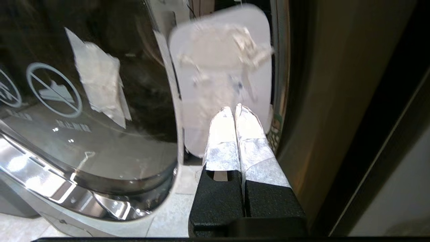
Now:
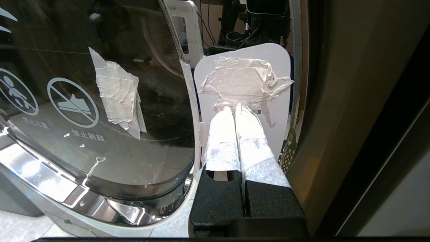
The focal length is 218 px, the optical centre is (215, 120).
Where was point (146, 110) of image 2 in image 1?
[126, 93]
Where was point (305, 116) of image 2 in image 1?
[291, 95]
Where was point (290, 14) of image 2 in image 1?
out of view
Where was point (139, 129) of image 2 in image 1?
[123, 115]
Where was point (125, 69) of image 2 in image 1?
[102, 47]
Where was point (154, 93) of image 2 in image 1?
[133, 74]
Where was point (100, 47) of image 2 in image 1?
[74, 24]
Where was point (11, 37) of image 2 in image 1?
out of view
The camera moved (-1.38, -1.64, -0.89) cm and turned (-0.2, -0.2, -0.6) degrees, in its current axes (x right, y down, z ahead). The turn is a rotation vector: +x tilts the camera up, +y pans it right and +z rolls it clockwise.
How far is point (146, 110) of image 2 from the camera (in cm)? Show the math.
Match in image 1: (126, 93)
Lens distortion: small
Corrected for the turn = (126, 93) rotated by (0.2, 0.2, 0.6) degrees = (127, 91)
Disparity in x = 127 − 146 = -19 px
Pixels from centre = 127 − 215 = -88 px
Depth = (focal length × move right − pixels from centre × move ahead) / disparity = (218 × (-1.38) − (-88) × (-0.89)) / (-19) = (-300.84 − 78.32) / (-19) = -379.16 / (-19) = 20.0 cm
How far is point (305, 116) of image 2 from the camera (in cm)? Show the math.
Match in image 1: (291, 95)
Lens distortion: small
Corrected for the turn = (291, 95) rotated by (0.2, 0.2, 0.6) degrees = (292, 95)
Disparity in y = 95 − 116 = -21 px
Pixels from centre = 95 − 120 = -25 px
Depth = (focal length × move down − pixels from centre × move ahead) / disparity = (218 × (-1.64) − (-25) × (-0.89)) / (-21) = (-357.52 − 22.25) / (-21) = -379.77 / (-21) = 18.1 cm
